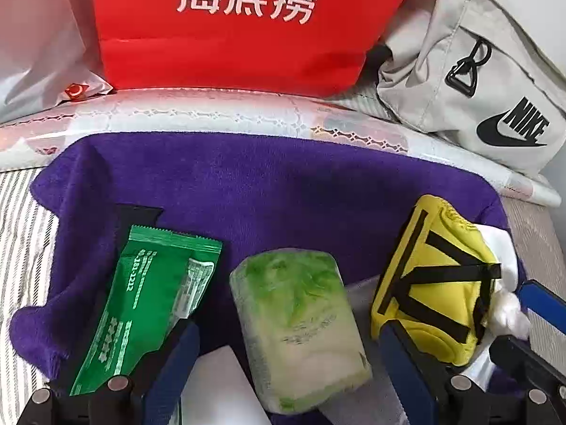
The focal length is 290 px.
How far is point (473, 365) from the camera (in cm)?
14.9
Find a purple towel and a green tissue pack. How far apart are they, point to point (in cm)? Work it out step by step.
Purple towel: pixel (256, 192), depth: about 18.1 cm
Green tissue pack: pixel (301, 330), depth: about 13.0 cm
Offset across the image: about 7.7 cm
Depth offset = 18.1 - 13.0 = 5.1 cm
Distance = sqrt(offset across the image^2 + depth offset^2) = sqrt(7.7^2 + 5.1^2) = 9.2 cm
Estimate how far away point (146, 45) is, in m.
0.164
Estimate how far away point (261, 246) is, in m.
0.178
